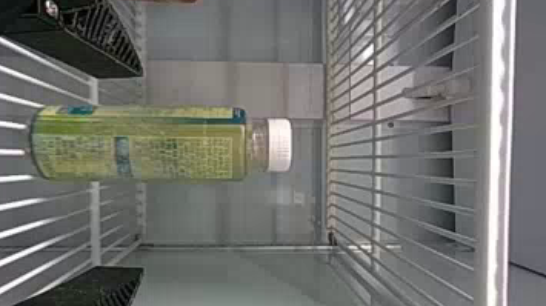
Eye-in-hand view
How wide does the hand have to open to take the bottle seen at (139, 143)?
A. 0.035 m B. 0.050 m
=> B
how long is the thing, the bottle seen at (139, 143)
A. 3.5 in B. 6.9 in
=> B
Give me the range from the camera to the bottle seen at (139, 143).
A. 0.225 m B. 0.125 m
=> A
